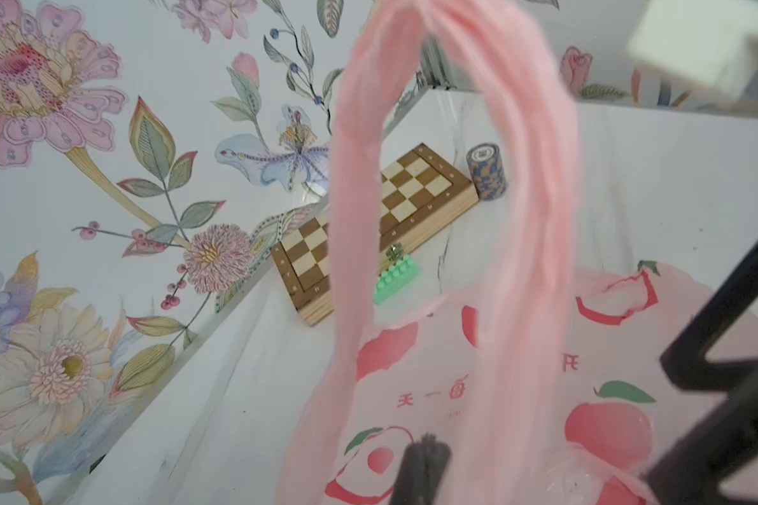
Distance from the end of the fingers to the chessboard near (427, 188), please. Answer in a sentence.
The chessboard is located 0.433 m from the end effector's fingertips.
